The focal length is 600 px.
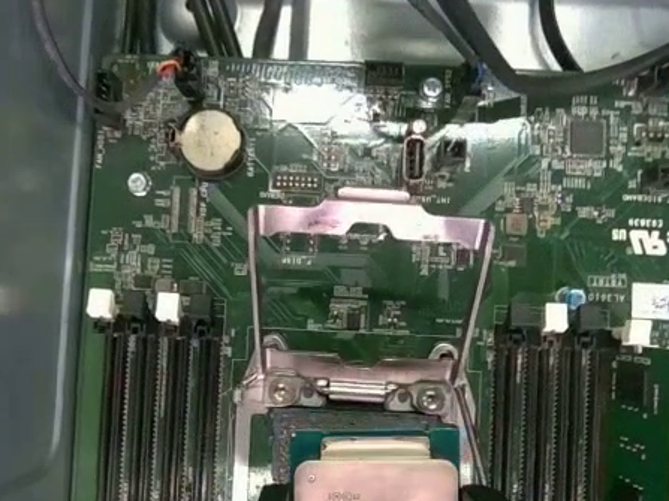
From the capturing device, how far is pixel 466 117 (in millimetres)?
197

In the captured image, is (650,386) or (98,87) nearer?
(650,386)

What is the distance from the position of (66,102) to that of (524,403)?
0.560ft

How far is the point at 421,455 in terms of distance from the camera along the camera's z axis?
15.4cm

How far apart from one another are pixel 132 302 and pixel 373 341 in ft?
0.246

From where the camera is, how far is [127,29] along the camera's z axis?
0.217 metres

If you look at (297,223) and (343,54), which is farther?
(343,54)

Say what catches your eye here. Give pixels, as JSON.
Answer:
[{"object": "cpu cover", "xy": [368, 210]}]

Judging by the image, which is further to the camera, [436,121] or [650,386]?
[436,121]

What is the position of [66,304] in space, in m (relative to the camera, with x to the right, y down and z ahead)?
(-0.084, 0.017, 0.187)

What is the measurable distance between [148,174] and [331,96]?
0.215 feet

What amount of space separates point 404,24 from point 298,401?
0.136 m

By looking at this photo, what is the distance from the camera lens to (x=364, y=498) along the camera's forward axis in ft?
0.495

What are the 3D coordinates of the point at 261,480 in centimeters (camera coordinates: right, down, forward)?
(-2.3, 7.2, 18.3)

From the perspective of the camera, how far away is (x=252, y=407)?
0.185m

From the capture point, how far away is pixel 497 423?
0.606 ft

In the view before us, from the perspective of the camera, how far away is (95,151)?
199mm

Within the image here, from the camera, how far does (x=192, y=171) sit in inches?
7.76
